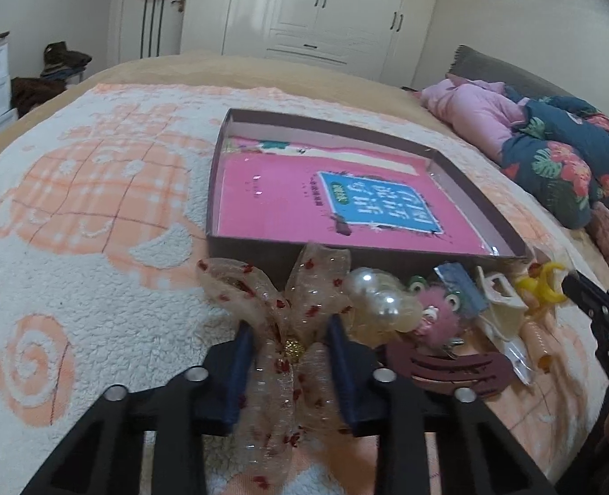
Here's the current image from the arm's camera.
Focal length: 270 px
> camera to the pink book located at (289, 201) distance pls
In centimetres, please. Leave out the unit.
22.7
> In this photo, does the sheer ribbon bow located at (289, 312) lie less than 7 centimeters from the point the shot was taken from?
Nope
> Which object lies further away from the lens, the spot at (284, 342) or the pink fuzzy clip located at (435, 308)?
pink fuzzy clip located at (435, 308)
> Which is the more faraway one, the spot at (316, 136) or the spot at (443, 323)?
spot at (316, 136)
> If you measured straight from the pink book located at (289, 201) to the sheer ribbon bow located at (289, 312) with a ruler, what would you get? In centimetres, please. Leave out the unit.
13.4
